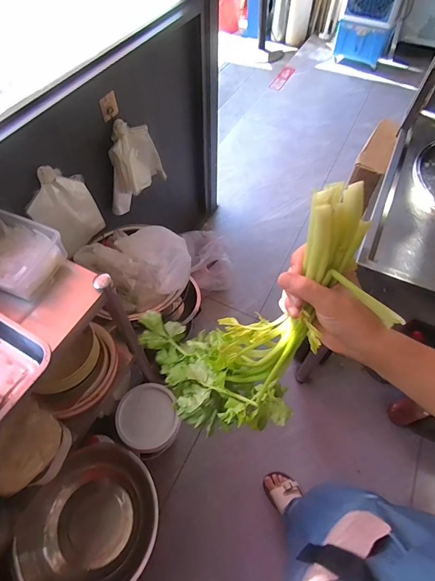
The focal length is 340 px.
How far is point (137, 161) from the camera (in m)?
1.06
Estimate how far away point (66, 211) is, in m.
0.89
